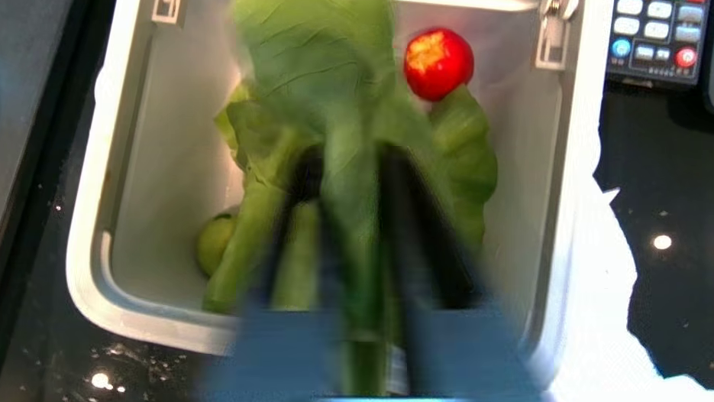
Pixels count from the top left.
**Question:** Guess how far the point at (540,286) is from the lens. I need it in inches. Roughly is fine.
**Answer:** approximately 6in

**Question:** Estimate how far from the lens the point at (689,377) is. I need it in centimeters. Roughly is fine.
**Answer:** approximately 24cm

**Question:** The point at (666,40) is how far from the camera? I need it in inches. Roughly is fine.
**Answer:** approximately 9in

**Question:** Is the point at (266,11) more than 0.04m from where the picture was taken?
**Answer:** yes

